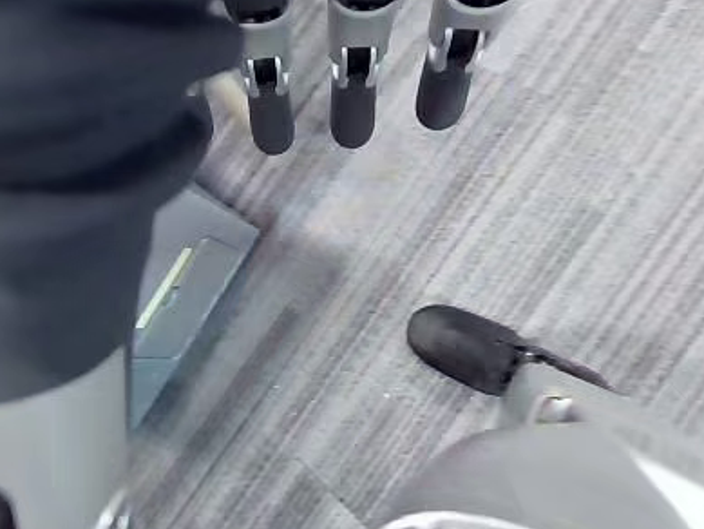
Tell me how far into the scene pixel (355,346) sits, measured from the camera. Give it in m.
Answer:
approx. 0.604 metres
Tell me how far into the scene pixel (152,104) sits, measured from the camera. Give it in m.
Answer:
approx. 0.058 metres
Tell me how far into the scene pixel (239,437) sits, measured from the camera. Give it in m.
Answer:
approx. 0.612 metres
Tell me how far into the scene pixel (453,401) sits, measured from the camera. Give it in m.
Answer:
approx. 0.582 metres
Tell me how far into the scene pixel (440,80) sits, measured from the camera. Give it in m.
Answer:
approx. 0.165 metres
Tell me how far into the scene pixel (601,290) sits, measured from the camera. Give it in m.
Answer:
approx. 0.579 metres
